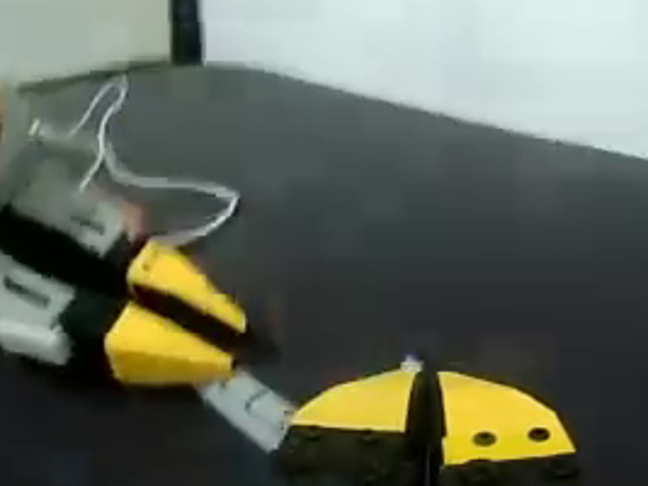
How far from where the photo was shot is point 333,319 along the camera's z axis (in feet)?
0.803

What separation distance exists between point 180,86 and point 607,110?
585 mm

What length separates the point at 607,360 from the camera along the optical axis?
0.198m

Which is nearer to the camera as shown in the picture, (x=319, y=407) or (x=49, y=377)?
(x=319, y=407)

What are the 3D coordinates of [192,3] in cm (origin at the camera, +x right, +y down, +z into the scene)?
(-27.5, -44.7, 90.7)

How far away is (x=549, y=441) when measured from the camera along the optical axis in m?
0.078

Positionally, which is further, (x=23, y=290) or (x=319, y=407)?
(x=23, y=290)

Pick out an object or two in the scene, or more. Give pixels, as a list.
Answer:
- thin white wire (141, 183)

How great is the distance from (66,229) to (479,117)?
0.469m

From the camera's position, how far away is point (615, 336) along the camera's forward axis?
21.0 centimetres

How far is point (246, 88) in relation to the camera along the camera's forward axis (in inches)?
27.10

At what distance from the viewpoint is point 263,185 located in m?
0.390

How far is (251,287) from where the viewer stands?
271 millimetres

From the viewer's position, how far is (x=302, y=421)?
9.1 cm

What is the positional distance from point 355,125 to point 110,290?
0.366 m

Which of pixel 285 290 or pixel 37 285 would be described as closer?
pixel 37 285

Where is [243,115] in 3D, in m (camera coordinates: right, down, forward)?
(-0.094, -0.142, 0.573)

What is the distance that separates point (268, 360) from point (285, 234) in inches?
4.56
